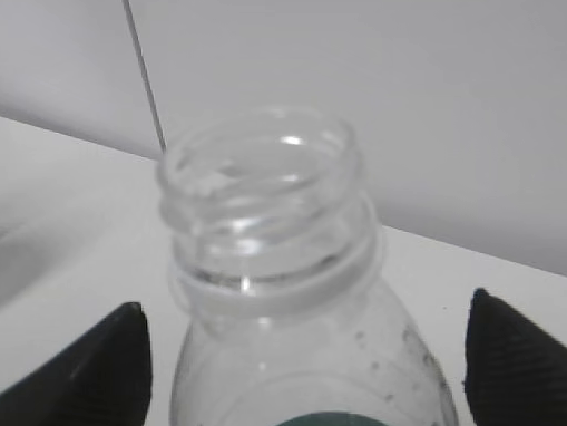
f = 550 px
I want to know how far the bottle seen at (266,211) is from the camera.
39.6 cm, roughly.
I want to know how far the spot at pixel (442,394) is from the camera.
24.3 cm, roughly.
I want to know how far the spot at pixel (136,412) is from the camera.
11.1 cm, roughly.
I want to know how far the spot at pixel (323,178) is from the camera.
39.5 cm, roughly.
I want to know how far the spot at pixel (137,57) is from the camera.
44.9 cm, roughly.
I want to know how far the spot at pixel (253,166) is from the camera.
43.5 cm, roughly.
